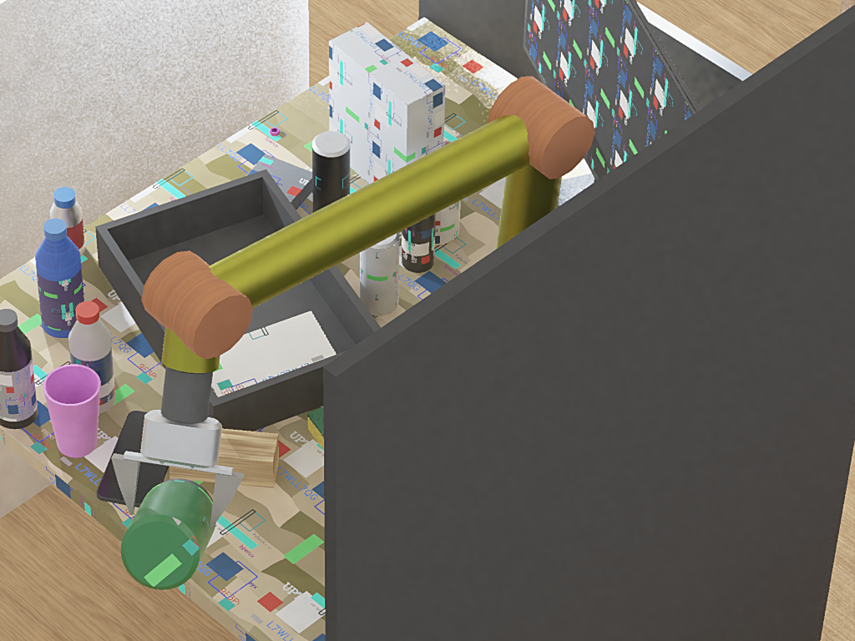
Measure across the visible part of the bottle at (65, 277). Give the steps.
Physical size ≈ 6.0 cm
Edges: (37, 280), (82, 276)
Size in pixels = √((82 − 37)² + (280 − 276)²) = 45 px
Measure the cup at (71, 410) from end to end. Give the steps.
Physical size ≈ 12.2 cm
Edges: (71, 365), (71, 456)
Size in pixels = 456 − 365 = 91 px
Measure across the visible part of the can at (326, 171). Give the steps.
Physical size ≈ 5.2 cm
Edges: (312, 171), (350, 171)
Size in pixels = 350 − 312 = 38 px
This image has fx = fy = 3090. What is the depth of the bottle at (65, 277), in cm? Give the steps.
Distance from the camera = focal length × physical size ÷ size in pixels = 3090 × 6.0 ÷ 45 = 412.0 cm
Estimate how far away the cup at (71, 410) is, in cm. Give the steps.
Distance from the camera = focal length × physical size ÷ size in pixels = 3090 × 12.2 ÷ 91 = 414.3 cm
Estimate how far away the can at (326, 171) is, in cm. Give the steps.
Distance from the camera = focal length × physical size ÷ size in pixels = 3090 × 5.2 ÷ 38 = 422.8 cm
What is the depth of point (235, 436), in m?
3.995
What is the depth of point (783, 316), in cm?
406.1
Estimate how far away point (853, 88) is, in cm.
385.6
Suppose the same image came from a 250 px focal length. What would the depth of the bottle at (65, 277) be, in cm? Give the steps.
Distance from the camera = focal length × physical size ÷ size in pixels = 250 × 6.0 ÷ 45 = 33.3 cm
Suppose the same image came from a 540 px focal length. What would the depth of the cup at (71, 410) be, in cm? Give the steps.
Distance from the camera = focal length × physical size ÷ size in pixels = 540 × 12.2 ÷ 91 = 72.4 cm
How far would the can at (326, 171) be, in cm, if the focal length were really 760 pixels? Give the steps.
Distance from the camera = focal length × physical size ÷ size in pixels = 760 × 5.2 ÷ 38 = 104.0 cm
